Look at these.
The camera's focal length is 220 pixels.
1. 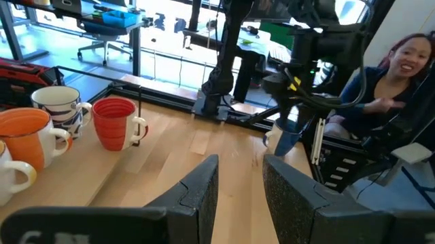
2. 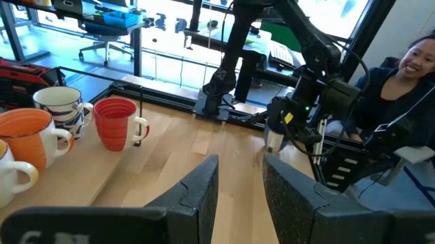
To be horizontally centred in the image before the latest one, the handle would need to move right.
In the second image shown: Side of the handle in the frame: left.
